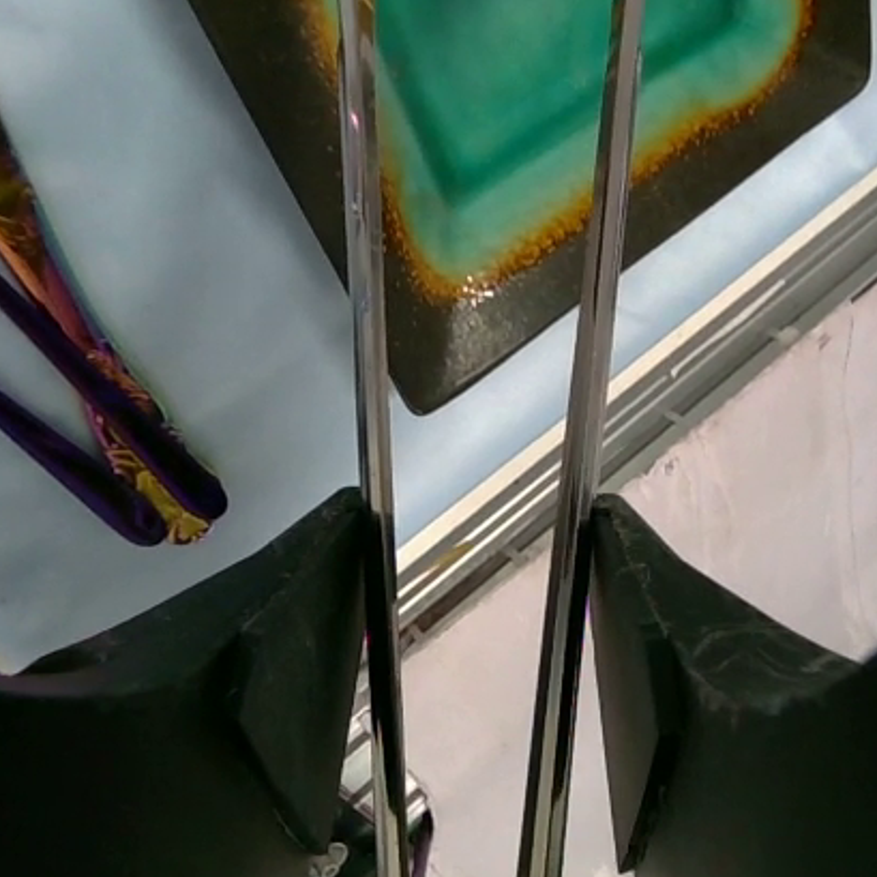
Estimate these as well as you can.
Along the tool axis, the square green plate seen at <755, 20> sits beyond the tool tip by 19.0 centimetres.
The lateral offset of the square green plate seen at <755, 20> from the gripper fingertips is 8.4 centimetres to the right.
